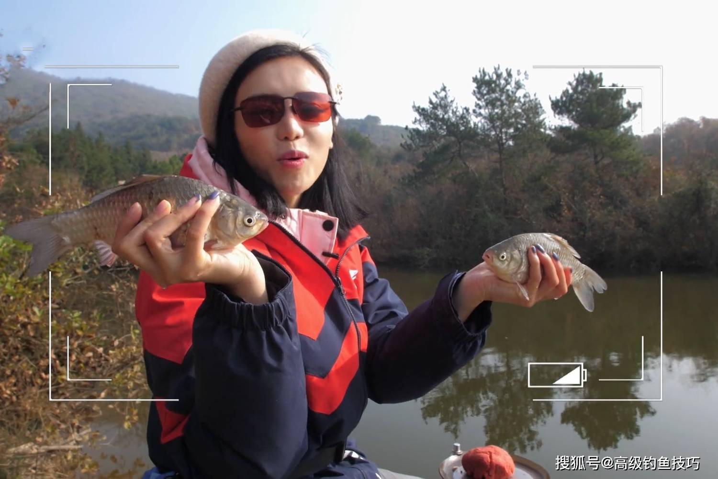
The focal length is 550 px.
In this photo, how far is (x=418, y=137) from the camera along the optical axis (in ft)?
70.1

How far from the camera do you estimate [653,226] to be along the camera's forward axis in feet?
52.2

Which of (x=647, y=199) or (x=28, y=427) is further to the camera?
(x=647, y=199)

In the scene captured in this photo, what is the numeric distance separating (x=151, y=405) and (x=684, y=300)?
15146 millimetres

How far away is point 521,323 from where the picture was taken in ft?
41.3

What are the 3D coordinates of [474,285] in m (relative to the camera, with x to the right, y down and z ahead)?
(0.33, 0.13, 1.61)

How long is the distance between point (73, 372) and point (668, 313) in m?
12.4

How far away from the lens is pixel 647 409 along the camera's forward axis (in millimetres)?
7770

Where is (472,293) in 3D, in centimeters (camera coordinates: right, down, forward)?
(33, 16, 161)

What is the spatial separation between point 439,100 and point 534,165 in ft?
15.0

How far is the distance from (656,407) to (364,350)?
7659 millimetres

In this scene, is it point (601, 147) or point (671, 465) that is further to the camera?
point (601, 147)

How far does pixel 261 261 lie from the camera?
1.28 meters

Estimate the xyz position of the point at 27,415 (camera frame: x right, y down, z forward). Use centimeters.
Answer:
(-267, 141, 445)

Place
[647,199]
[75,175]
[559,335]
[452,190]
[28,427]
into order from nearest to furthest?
1. [28,427]
2. [75,175]
3. [559,335]
4. [647,199]
5. [452,190]

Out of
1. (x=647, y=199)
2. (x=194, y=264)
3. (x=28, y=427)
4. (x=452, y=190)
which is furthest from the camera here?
(x=452, y=190)

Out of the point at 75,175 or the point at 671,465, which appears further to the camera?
the point at 75,175

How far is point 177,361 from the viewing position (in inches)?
51.5

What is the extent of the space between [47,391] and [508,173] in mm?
17416

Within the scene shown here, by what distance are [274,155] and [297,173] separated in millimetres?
86

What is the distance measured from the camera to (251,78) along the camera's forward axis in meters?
1.67

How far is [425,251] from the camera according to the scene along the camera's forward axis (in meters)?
20.2

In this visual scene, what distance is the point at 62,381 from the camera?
4.72 metres
